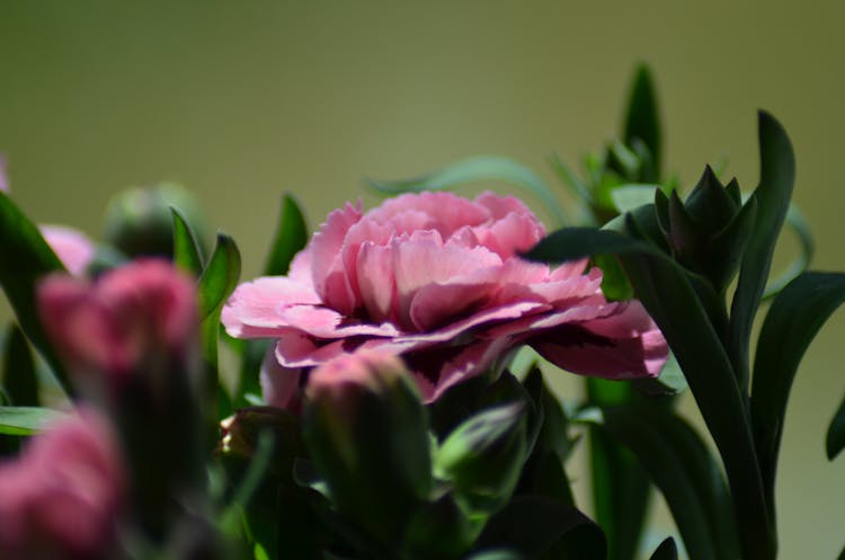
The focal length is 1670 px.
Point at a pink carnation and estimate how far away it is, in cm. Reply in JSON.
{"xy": [443, 294], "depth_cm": 17.2}
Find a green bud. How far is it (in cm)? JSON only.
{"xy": [368, 438], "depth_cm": 14.4}
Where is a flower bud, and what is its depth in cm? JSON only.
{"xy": [136, 372], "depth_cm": 12.8}
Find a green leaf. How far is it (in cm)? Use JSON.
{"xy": [762, 236], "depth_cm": 18.9}
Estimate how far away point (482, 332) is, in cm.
17.1
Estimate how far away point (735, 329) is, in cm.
18.5
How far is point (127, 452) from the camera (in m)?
0.130
